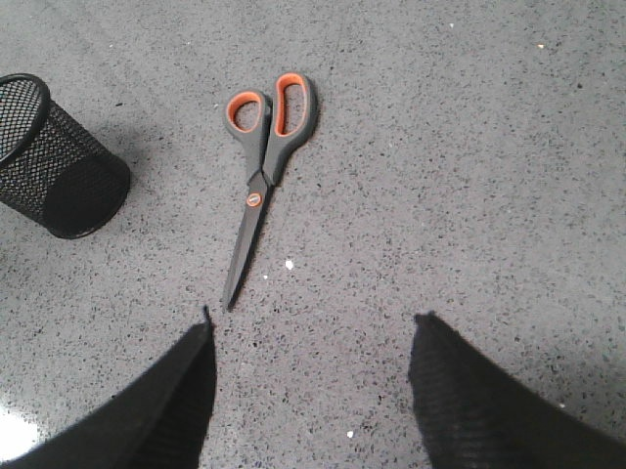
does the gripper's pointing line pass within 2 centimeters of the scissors No.
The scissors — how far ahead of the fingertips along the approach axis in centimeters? 25.9 centimeters.
